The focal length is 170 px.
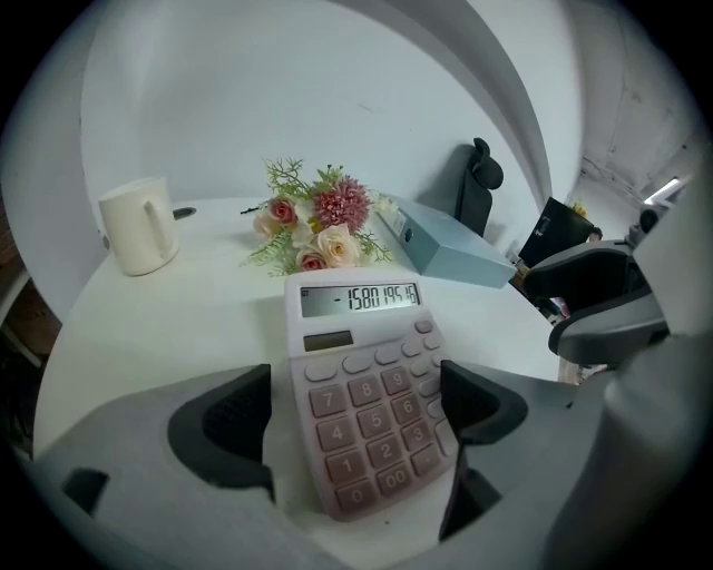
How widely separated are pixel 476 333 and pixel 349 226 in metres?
0.205

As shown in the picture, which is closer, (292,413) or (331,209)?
(292,413)

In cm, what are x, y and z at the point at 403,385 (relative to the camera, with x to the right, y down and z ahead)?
(2.9, 6.5, 9.3)

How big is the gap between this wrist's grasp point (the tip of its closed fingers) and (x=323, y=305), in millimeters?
48

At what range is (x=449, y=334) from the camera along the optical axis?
0.170m

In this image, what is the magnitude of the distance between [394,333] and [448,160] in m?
0.808

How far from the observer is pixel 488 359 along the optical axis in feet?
0.508

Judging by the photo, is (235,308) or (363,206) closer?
(235,308)

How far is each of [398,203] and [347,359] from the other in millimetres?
386

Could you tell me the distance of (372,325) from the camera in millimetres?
117

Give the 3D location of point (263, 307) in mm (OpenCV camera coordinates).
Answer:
(-84, 24, 139)

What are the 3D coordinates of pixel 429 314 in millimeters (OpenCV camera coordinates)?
(65, 29, 141)

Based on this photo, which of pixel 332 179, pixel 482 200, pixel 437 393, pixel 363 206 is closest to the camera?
pixel 437 393

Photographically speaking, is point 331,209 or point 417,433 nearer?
point 417,433

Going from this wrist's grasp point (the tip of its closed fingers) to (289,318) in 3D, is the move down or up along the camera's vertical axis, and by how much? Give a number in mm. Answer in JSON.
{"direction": "up", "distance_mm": 30}

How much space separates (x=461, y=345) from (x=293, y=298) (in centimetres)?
17.7

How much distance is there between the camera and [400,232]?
0.325 m

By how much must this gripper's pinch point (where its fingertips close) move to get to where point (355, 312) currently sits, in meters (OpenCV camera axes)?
(-0.009, -0.031, 0.009)

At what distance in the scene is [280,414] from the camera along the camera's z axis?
0.083 m

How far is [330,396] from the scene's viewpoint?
0.080 metres

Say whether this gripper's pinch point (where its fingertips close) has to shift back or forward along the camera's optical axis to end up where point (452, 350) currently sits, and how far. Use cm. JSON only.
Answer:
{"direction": "forward", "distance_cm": 4.3}

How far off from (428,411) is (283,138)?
0.556 metres

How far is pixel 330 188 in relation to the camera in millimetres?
159

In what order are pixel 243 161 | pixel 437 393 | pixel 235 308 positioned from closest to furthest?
pixel 437 393
pixel 235 308
pixel 243 161

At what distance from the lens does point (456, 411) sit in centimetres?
8.1

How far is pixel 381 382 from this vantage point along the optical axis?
0.092 metres
